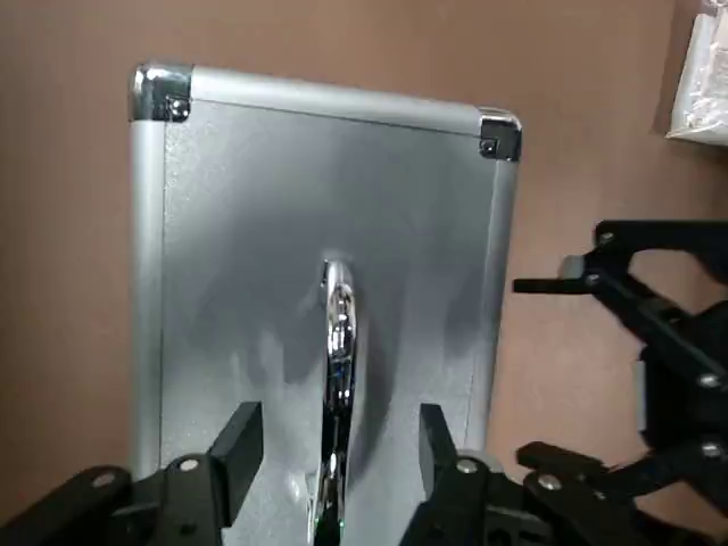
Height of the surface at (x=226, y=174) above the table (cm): 15.6
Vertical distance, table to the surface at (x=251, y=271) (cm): 15.6
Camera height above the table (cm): 33.3
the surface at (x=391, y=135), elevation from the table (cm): 15.7
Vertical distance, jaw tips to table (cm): 18.7
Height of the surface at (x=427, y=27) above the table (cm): 0.0
